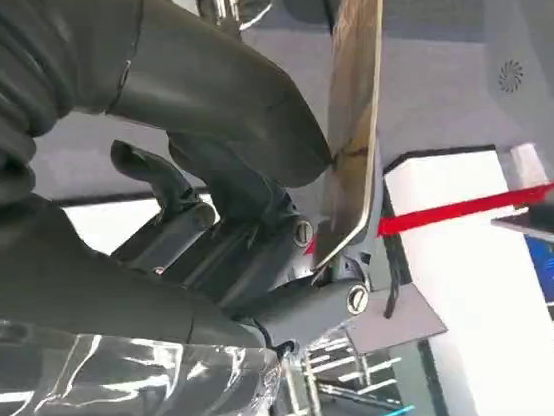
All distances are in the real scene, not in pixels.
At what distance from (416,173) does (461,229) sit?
22.60 inches

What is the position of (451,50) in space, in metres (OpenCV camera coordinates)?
(0.816, -0.741, 1.921)

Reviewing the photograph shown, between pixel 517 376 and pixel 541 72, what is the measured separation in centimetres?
276.6

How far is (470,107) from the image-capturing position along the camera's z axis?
8.585ft

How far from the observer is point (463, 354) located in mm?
2975

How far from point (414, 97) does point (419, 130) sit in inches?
22.59

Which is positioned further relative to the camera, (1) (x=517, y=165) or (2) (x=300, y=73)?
(1) (x=517, y=165)

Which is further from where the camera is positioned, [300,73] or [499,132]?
[499,132]

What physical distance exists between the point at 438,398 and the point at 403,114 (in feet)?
7.34

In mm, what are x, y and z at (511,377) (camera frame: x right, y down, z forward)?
(1743, 1265, 2995)

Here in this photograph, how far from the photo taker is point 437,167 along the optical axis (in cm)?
331.8

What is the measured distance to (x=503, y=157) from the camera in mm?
3670

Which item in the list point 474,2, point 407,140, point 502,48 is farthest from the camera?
point 407,140

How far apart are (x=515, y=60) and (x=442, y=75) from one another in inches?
41.62

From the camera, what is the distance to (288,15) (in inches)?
60.42

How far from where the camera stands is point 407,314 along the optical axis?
1.26 m

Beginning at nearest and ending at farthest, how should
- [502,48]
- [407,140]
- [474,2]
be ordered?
[502,48] → [474,2] → [407,140]

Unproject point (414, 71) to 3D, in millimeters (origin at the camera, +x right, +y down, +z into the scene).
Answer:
(682, -679, 2058)

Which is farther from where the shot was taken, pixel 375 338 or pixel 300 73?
pixel 300 73

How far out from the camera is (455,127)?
9.625ft

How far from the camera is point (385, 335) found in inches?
47.00

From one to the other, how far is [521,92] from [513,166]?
2.91 m

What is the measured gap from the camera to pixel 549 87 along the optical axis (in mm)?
1043
